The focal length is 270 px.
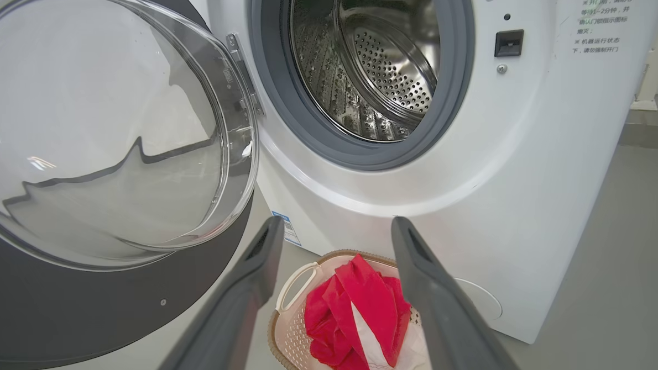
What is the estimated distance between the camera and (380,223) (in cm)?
46.7

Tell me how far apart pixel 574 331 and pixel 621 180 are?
0.489 meters

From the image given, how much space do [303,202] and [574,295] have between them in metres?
0.549

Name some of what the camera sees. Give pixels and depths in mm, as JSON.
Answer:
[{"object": "clothes", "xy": [357, 313], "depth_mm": 413}]

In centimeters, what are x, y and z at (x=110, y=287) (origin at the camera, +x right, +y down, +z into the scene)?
(-22.4, 10.6, 27.0)

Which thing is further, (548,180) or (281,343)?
(281,343)

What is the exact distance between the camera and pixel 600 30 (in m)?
0.186

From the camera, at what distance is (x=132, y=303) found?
290mm

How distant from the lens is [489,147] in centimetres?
29.8

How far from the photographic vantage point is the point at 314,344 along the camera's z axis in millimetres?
455

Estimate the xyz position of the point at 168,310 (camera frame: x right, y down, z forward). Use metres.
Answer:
(-0.197, 0.155, 0.329)

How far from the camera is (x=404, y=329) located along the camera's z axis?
424 millimetres

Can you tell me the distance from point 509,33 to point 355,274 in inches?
14.85

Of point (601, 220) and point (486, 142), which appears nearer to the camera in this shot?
point (486, 142)

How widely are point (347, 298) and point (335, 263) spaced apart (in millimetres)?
96

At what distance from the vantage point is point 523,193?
291mm

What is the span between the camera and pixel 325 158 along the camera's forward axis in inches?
19.26

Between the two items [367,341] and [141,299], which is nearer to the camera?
[141,299]
